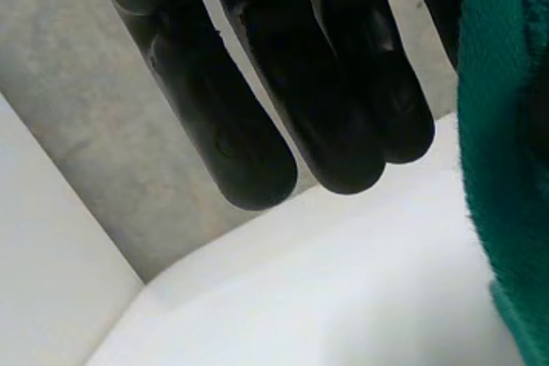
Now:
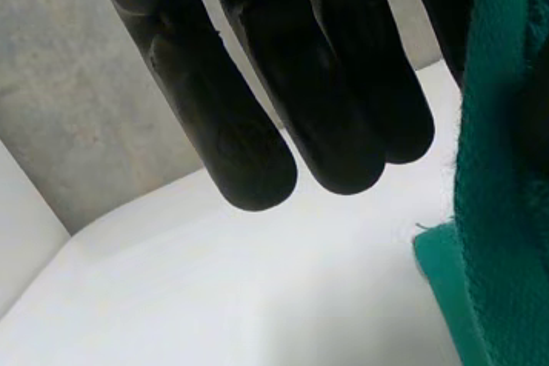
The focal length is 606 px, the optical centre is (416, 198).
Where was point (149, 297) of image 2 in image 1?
[218, 348]
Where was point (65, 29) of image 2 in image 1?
[132, 82]
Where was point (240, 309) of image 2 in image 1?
[309, 361]
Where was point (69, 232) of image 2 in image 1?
[144, 281]
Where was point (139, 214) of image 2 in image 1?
[208, 260]
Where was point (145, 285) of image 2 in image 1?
[213, 335]
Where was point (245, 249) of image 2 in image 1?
[312, 294]
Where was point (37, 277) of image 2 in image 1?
[113, 328]
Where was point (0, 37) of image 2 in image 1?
[74, 94]
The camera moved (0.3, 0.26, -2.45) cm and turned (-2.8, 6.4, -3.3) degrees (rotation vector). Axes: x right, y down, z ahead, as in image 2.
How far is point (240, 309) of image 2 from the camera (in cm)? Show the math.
In image 1: (309, 361)
Lens distortion: small
Without the rotation = (309, 361) rotated by (2.8, -6.4, 3.3) degrees = (231, 325)
Disparity in y = 325 − 309 = 16 px
Pixels from centre = 325 − 198 = 127 px
Depth = (focal length × move down − pixels from centre × move ahead) / disparity = (606 × 0.26 − 127 × (-2.45)) / 16 = (157.56 − (-311.15)) / 16 = 468.71 / 16 = 29.3 cm
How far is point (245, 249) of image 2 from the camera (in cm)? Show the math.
In image 1: (312, 294)
Lens distortion: small
Without the rotation = (312, 294) rotated by (2.8, -6.4, 3.3) degrees = (237, 258)
Disparity in y = 258 − 249 = 9 px, too small to triangulate
Depth by eye ≈ 35.1 cm
